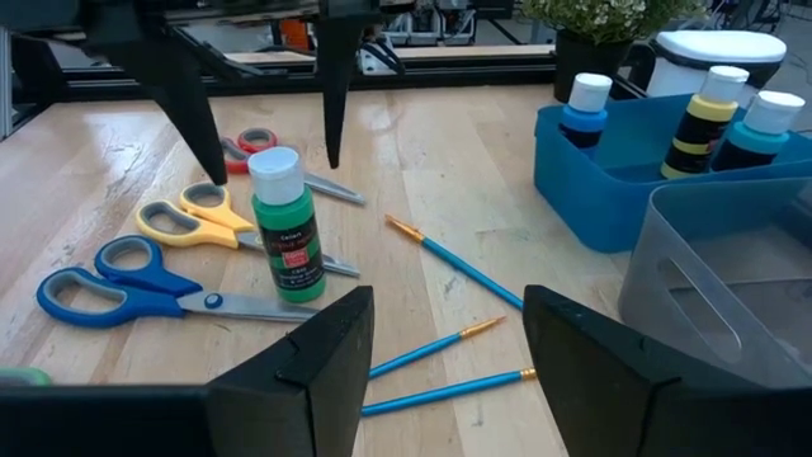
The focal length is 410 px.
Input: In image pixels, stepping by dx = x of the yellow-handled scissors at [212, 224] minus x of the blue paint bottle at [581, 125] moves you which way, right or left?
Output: left
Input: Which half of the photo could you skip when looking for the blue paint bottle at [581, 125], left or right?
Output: left
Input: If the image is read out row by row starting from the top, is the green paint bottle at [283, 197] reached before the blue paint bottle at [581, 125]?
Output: no
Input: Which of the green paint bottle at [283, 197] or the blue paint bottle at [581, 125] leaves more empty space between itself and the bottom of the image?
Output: the blue paint bottle
